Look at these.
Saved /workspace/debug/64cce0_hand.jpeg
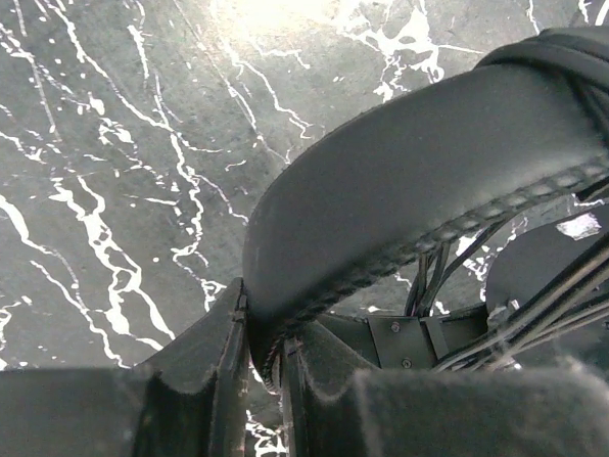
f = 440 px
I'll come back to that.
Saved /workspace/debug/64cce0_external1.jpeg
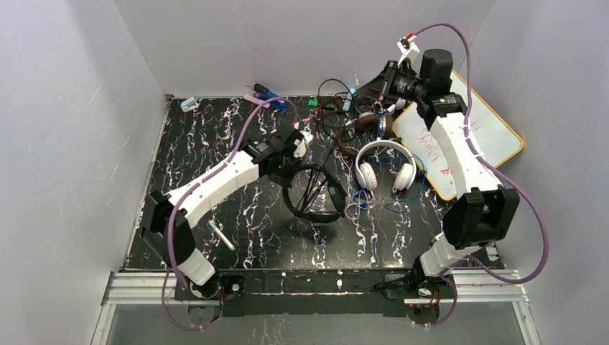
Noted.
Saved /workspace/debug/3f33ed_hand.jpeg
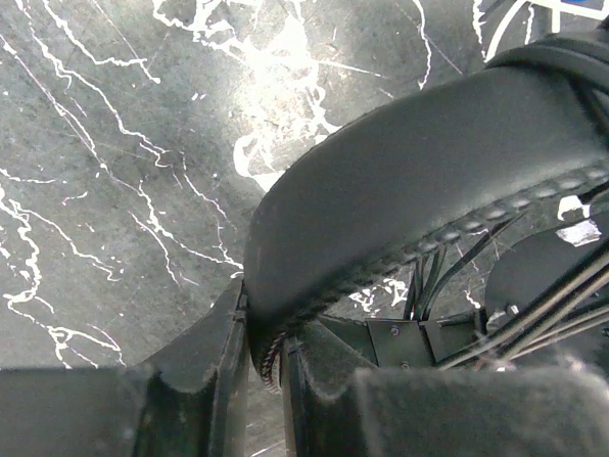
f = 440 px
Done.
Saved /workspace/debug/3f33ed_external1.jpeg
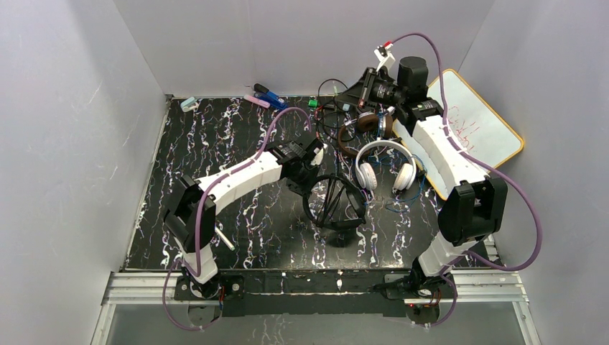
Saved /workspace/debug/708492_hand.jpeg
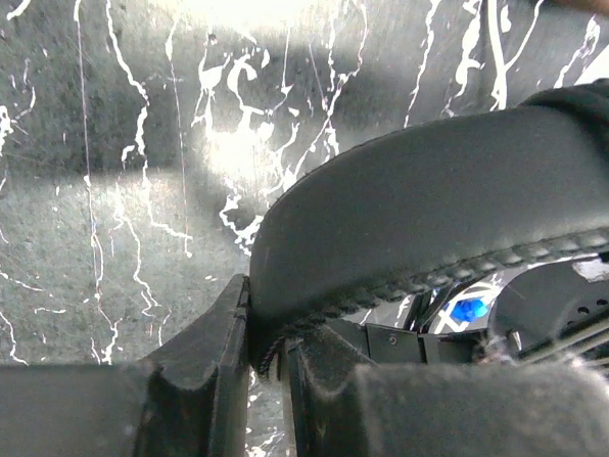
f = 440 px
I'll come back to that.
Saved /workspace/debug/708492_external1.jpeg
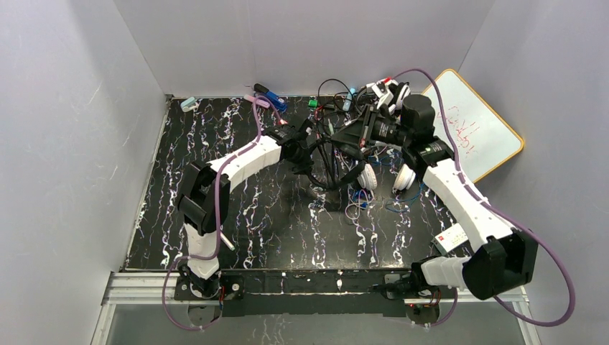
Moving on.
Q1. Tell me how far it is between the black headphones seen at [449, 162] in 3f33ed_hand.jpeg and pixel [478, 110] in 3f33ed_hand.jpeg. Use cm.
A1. I get 1.2 cm.

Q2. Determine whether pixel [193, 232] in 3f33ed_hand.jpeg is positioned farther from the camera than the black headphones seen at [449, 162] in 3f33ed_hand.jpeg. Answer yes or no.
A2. Yes

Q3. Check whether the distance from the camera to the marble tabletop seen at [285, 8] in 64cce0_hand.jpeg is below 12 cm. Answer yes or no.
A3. No

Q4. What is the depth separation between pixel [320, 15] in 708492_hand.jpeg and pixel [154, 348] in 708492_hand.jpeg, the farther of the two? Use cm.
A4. My estimate is 4.6 cm.

